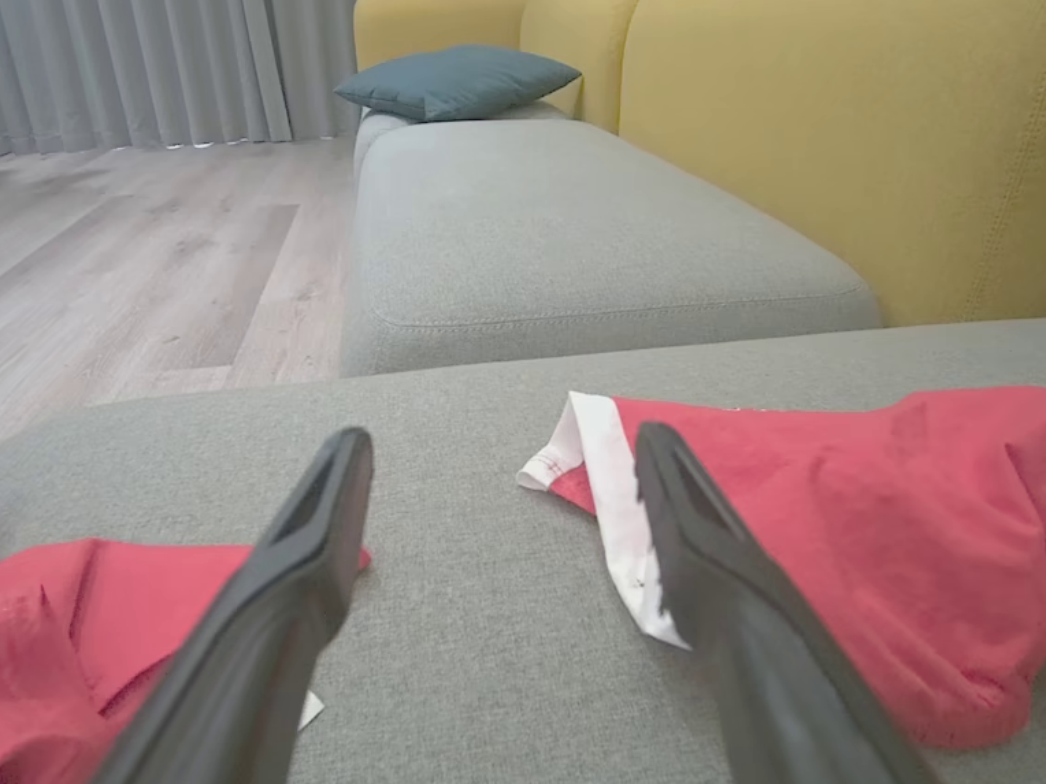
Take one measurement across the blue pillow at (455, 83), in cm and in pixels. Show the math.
Actual size: about 64.1 cm
Edge pixels: (337, 88), (578, 78)
Apparent size = sqrt((578 - 337)^2 + (88 - 78)^2) = 241 px
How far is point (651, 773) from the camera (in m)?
0.210
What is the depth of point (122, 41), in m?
3.165
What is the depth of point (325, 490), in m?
0.090
